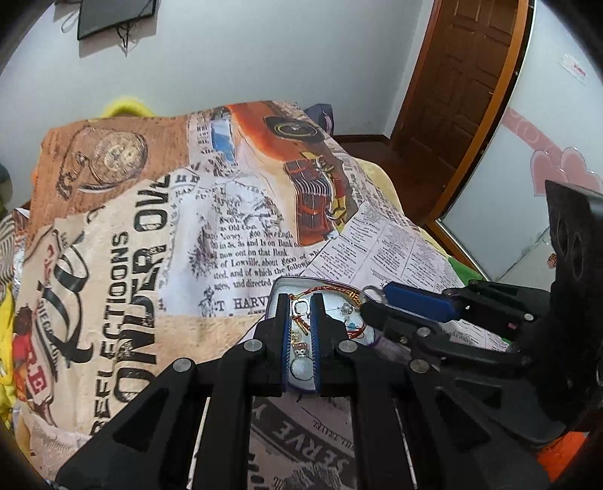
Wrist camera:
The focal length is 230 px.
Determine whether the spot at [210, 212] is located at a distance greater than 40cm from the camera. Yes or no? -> no
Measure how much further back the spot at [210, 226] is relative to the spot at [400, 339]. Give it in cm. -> ~11.3cm
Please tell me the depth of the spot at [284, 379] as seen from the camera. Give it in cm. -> ~7.0cm
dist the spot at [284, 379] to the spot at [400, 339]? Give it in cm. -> ~7.4cm
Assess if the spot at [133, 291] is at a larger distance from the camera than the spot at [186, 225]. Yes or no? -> no
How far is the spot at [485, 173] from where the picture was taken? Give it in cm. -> ~81.3cm
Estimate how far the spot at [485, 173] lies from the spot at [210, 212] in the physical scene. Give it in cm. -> ~117.2cm
